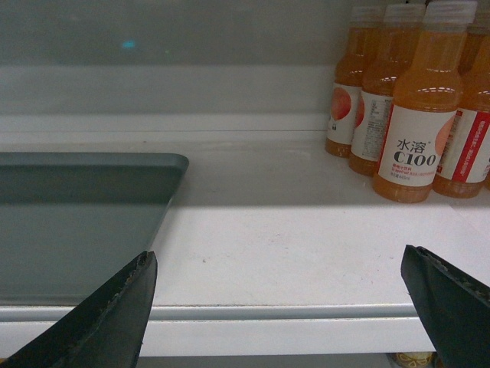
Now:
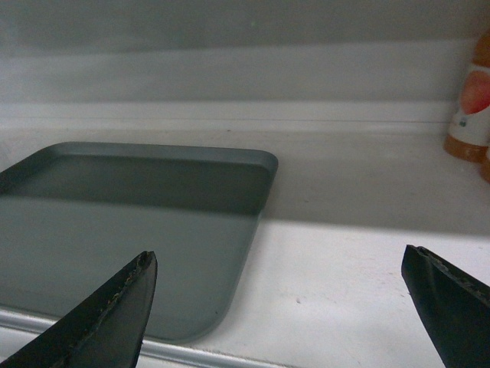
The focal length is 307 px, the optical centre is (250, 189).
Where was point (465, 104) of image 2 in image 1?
[334, 113]
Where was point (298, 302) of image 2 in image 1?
[204, 261]
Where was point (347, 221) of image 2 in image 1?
[247, 203]
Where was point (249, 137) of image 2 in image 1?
[163, 146]
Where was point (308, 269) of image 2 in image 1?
[213, 238]
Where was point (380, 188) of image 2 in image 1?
[275, 179]
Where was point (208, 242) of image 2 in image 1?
[124, 227]
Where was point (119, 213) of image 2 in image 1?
[31, 212]
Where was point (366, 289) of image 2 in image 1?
[259, 247]
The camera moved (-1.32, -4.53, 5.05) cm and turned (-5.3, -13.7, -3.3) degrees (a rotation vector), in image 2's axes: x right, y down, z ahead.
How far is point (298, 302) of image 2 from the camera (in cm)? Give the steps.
In image 1: (204, 261)
Lens distortion: small
Without the rotation = (204, 261) rotated by (5.3, 13.7, 3.3) degrees = (275, 230)
Shift in y = 230 − 302 = -72 px
Pixels from centre = 230 − 189 = 41 px
Depth = (focal length × move down − pixels from centre × move ahead) / shift = (307 × (-4.53) − 41 × 5.05) / (-72) = (-1390.71 − 207.05) / (-72) = -1597.76 / (-72) = 22.2 cm
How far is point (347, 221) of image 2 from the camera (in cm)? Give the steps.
In image 1: (247, 203)
Lens distortion: small
Without the rotation = (247, 203) rotated by (5.3, 13.7, 3.3) degrees = (322, 176)
Shift in y = 176 − 221 = -45 px
Pixels from centre = 176 − 189 = -13 px
Depth = (focal length × move down − pixels from centre × move ahead) / shift = (307 × (-4.53) − (-13) × 5.05) / (-45) = (-1390.71 − (-65.65)) / (-45) = -1325.06 / (-45) = 29.4 cm
